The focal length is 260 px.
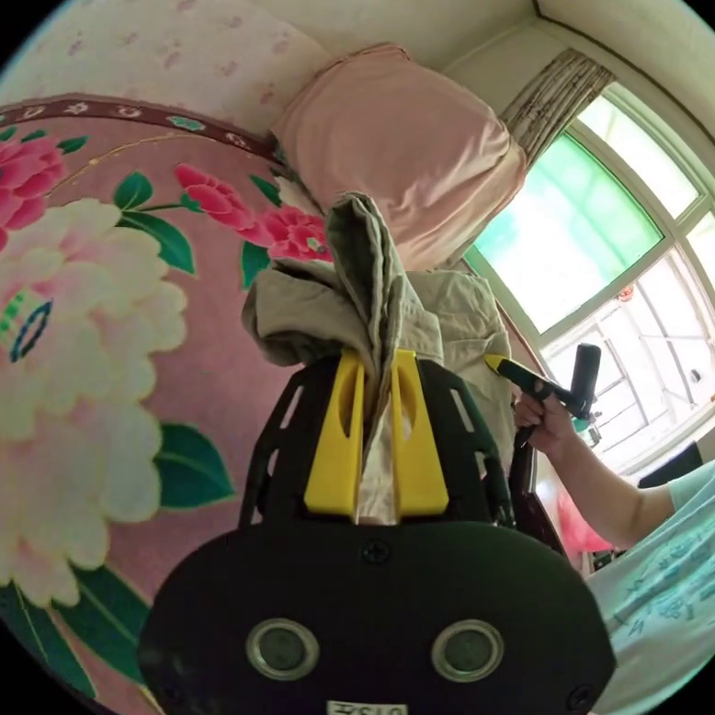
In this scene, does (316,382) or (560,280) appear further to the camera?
(560,280)

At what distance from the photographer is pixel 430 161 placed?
31.53 inches

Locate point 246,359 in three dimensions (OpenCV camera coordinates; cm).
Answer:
(-18.1, 0.4, 40.5)

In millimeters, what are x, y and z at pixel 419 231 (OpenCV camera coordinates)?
(242, -506, 946)

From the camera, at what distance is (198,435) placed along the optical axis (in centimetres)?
28.9

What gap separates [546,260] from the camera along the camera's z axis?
1.194 meters

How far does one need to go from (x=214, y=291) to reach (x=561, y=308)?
162.1 cm

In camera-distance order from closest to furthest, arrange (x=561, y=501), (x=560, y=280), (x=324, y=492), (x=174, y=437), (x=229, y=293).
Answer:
1. (x=324, y=492)
2. (x=174, y=437)
3. (x=229, y=293)
4. (x=561, y=501)
5. (x=560, y=280)

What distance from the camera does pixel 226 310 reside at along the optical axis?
16.93 inches

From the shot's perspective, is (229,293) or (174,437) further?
(229,293)

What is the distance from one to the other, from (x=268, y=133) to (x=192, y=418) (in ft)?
5.077

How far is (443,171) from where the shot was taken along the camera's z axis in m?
0.814

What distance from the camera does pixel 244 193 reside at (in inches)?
27.11

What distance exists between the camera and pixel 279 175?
94.2 centimetres

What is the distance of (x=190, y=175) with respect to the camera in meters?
0.556

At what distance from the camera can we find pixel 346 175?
0.898 metres

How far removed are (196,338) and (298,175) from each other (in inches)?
41.01

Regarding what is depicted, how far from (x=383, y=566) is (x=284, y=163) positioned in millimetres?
1474

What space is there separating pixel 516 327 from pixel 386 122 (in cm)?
118.0

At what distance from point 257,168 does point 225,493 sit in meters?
1.125

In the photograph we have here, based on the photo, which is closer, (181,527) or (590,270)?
(181,527)

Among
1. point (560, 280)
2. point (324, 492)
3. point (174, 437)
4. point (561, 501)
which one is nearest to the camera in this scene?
point (324, 492)

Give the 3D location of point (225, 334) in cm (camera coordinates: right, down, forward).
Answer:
(-22.1, -3.8, 40.4)
